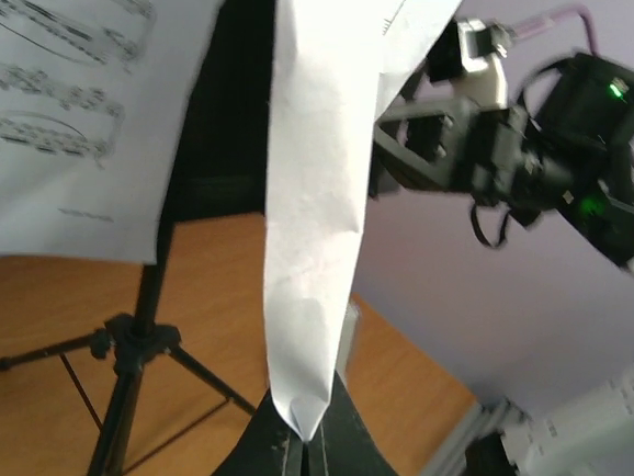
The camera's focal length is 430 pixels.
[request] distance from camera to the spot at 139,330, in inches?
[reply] 14.5 in
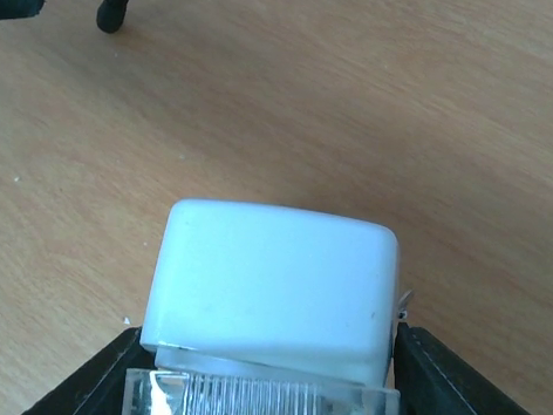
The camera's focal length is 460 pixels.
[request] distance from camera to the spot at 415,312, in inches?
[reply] 10.1 in
